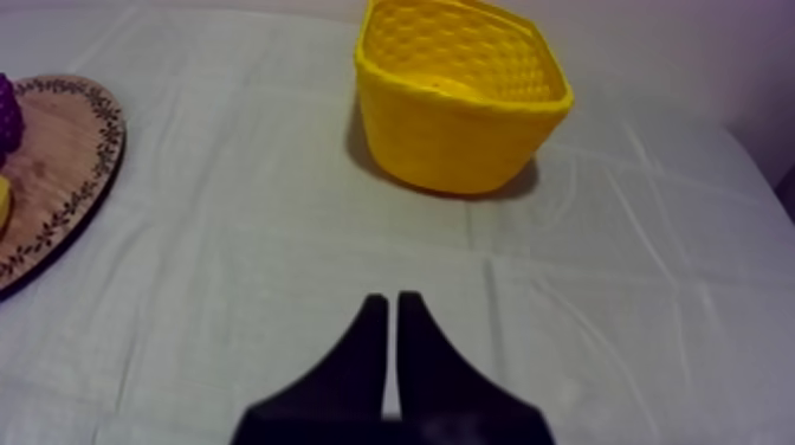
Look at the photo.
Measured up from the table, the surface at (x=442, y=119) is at 3.2 inches.
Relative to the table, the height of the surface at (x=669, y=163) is 0.0 inches.
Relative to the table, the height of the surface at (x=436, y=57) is 1.2 inches.
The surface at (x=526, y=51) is 3.1 inches above the table.
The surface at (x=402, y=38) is 1.9 inches above the table.
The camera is 10.3 inches above the table.
